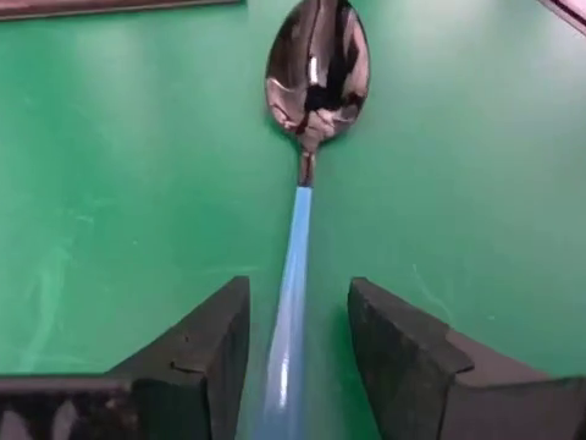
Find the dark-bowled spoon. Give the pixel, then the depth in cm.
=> (311, 110), 15.0 cm
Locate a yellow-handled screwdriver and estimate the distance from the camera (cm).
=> This photo doesn't show any yellow-handled screwdriver.
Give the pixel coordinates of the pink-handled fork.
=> I'd need a view that shows the pink-handled fork, and this one doesn't.
